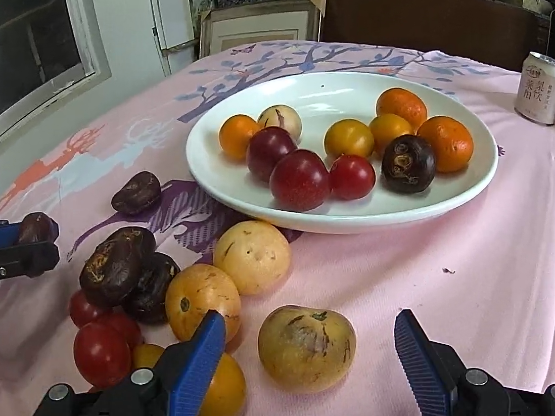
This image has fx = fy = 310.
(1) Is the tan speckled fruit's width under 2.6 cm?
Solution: nope
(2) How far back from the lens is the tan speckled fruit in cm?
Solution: It's roughly 11.2 cm from the lens.
